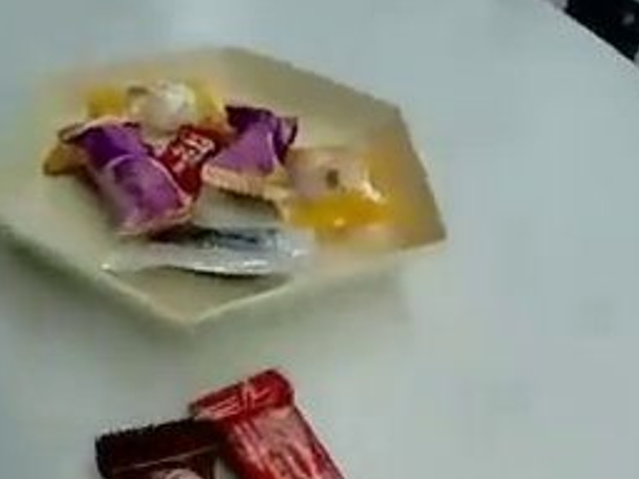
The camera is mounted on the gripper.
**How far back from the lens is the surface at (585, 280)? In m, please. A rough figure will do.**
0.28 m

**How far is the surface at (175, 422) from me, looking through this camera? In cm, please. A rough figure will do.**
15 cm

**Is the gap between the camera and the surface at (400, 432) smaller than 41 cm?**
yes

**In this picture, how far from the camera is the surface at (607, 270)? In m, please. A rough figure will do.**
0.30 m

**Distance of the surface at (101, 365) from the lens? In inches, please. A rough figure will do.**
7 in

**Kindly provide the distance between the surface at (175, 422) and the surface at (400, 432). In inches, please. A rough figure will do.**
3 in

